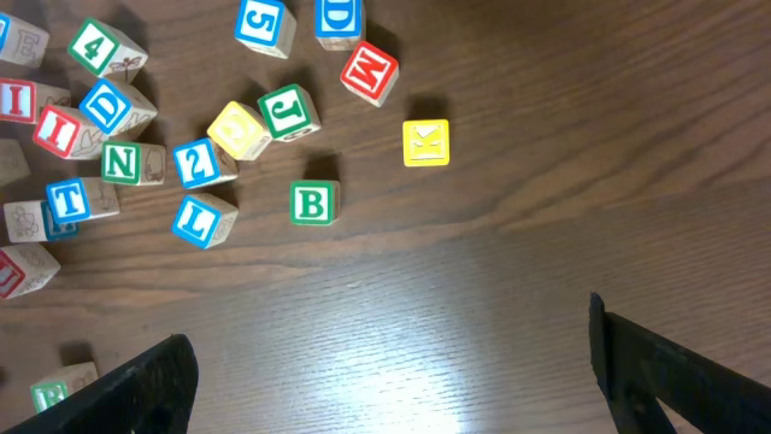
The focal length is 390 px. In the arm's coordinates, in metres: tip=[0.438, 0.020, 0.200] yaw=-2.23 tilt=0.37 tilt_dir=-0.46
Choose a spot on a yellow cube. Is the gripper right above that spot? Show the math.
Yellow cube: pixel (427, 133)
Where the gripper would land: (403, 243)
Offset right in the image ≈ 0.015 m
Offset up in the image ≈ 0.079 m
Image right, in the arm's axes = (cos(yaw), sin(yaw)) = (cos(-2.23), sin(-2.23)) = (-0.612, -0.790)
Image up, in the arm's axes = (-sin(yaw), cos(yaw)) = (0.790, -0.612)
Move = offset right × image right + offset up × image up = 0.015 × (-0.612, -0.790) + 0.079 × (0.790, -0.612) = (0.053, -0.060) m
Goal = tip + move = (0.438, 0.020) + (0.053, -0.060) = (0.491, -0.040) m
Length of the move = √(0.053² + (-0.060)²) = 0.080 m
Lined up (within 0.02 m)? 0.080 ≥ 0.02, so no
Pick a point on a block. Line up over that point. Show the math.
Block: pixel (205, 221)
Where the gripper would land: (403, 243)
Offset right in the image ≈ -0.142 m
Offset up in the image ≈ 0.017 m
Image right, in the arm's axes = (cos(yaw), sin(yaw)) = (cos(-2.23), sin(-2.23)) = (-0.612, -0.790)
Image up, in the arm's axes = (-sin(yaw), cos(yaw)) = (0.790, -0.612)
Move = offset right × image right + offset up × image up = -0.142 × (-0.612, -0.790) + 0.017 × (0.790, -0.612) = (0.100, 0.102) m
Goal = tip + move = (0.438, 0.020) + (0.100, 0.102) = (0.538, 0.122) m
Length of the move = √(0.100² + 0.102²) = 0.143 m
Already lined up (within 0.02 m)? 0.143 ≥ 0.02, so no
